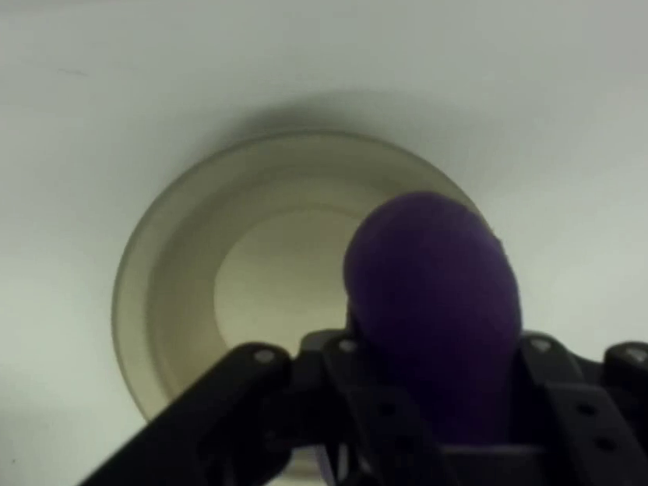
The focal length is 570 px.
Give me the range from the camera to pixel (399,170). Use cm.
22.0 cm

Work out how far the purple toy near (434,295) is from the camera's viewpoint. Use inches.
5.2 in

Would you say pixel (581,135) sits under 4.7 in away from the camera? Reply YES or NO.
NO

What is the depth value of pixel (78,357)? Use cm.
26.6 cm

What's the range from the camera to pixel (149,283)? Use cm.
22.2 cm

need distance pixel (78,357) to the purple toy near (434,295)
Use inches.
7.9 in

